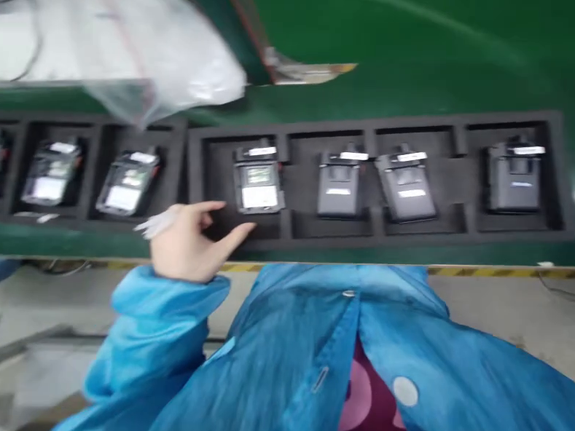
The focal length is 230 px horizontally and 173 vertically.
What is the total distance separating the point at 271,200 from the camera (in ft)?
1.028

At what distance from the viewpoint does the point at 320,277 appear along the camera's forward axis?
1.142ft

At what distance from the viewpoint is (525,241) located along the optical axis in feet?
0.805

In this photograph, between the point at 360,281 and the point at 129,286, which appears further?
the point at 360,281

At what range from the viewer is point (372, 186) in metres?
0.280

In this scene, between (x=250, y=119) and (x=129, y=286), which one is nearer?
(x=129, y=286)

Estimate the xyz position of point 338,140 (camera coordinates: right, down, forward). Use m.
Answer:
(0.071, -0.139, 0.302)

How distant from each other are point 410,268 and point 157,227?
407mm

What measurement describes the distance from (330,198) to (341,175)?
0.040 meters

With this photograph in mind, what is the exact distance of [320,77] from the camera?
1.060 feet

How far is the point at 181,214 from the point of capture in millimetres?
271

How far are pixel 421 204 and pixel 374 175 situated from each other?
76 mm

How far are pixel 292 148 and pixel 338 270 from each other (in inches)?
9.85

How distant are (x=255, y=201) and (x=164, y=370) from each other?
25.1 cm

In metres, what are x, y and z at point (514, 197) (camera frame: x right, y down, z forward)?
(0.279, -0.029, 0.237)

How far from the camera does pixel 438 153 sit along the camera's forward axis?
27.8cm

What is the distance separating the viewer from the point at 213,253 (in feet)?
0.880

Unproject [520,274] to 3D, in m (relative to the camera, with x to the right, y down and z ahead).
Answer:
(1.039, 0.356, 0.882)

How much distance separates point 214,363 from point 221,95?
37.2 cm

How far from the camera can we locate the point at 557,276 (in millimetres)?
849
